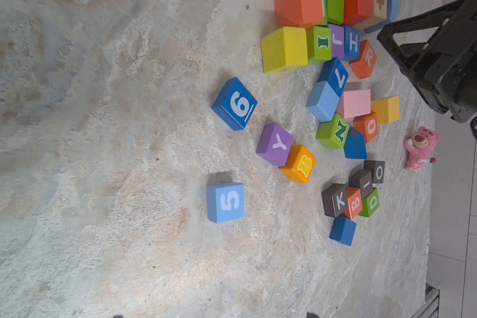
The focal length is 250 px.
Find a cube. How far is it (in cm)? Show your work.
Pixel: (226, 195)
Edge pixels: (225, 183), (226, 221)
Apparent size = √((226 − 225)² + (221 − 183)²) = 38 px
Actual size ≈ 3.1 cm
Depth = focal length × actual size ÷ apparent size = 250 × 3.1 ÷ 38 = 20.4 cm
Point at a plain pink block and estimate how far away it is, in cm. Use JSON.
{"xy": [355, 102], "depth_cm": 29.9}
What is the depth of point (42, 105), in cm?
14.9
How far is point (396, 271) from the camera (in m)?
0.46
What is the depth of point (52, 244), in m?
0.16
